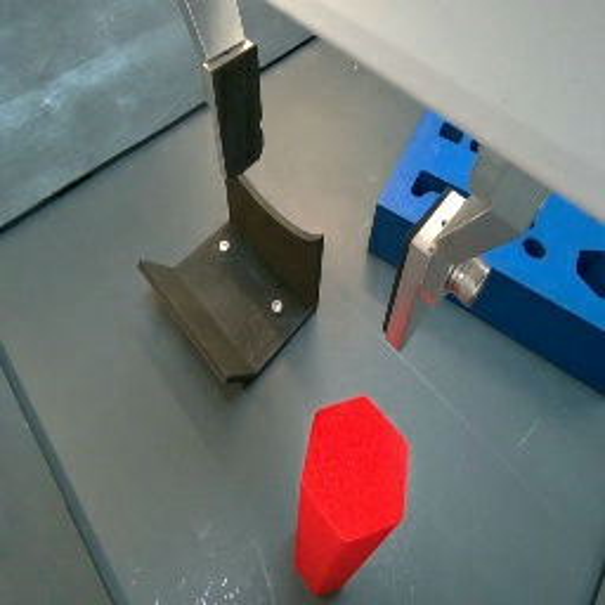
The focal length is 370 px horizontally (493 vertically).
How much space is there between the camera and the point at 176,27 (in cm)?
46.6

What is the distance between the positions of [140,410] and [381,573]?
0.204 metres

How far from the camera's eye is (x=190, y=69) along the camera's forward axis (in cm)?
47.4

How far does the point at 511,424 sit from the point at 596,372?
8.0cm

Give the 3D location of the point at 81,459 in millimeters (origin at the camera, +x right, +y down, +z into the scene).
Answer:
(-164, 91, 280)

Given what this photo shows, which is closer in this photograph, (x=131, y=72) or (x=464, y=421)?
(x=464, y=421)

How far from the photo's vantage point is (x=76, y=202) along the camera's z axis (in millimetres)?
402

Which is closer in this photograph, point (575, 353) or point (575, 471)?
point (575, 471)

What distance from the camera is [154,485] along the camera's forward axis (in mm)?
273

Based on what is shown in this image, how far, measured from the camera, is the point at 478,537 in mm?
261

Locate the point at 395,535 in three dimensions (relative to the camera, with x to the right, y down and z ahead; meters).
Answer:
(0.071, 0.125, 0.261)

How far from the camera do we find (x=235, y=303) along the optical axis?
33.8 centimetres

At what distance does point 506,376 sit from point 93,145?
0.467 m

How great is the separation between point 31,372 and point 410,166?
0.369m

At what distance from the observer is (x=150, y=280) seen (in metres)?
0.311

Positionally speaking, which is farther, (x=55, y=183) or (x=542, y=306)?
(x=55, y=183)

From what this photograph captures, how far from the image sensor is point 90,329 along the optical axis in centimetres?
33.1

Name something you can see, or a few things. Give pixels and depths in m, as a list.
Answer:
- dark fixture (237, 296): 0.341 m
- bar (353, 483): 0.129 m
